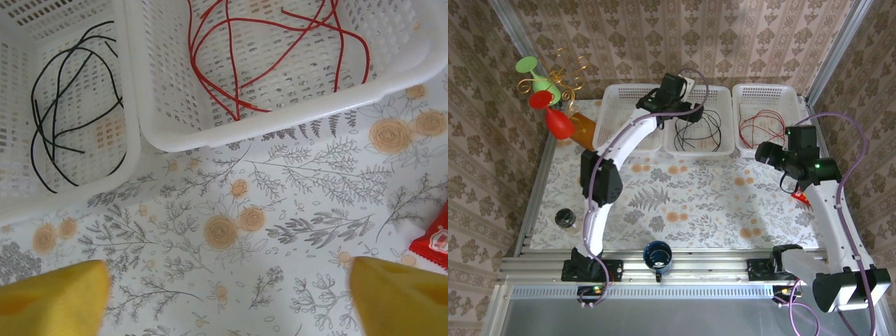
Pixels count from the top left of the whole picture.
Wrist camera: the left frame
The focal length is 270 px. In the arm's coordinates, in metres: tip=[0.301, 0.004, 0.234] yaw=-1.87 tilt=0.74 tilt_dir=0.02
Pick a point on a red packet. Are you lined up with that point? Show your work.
Red packet: at (434, 241)
Where the gripper would land if lowered straight down: (283, 250)
Offset right in the picture ≈ 0.138 m
Offset up in the picture ≈ 0.006 m
Picture right, in the arm's axes = (cos(yaw), sin(yaw)) = (cos(-1.87), sin(-1.87)) = (-0.295, -0.956)
Picture up, in the arm's axes = (-sin(yaw), cos(yaw)) = (0.956, -0.295)
Move = offset right × picture right + offset up × picture up = 0.138 × (-0.295, -0.956) + 0.006 × (0.956, -0.295) = (-0.035, -0.134) m
New position = tip + move = (0.301, 0.004) + (-0.035, -0.134) = (0.266, -0.130) m
Distance to move = √((-0.035)² + (-0.134)²) = 0.138 m
Lined up (within 0.02 m)? 0.138 ≥ 0.02, so no
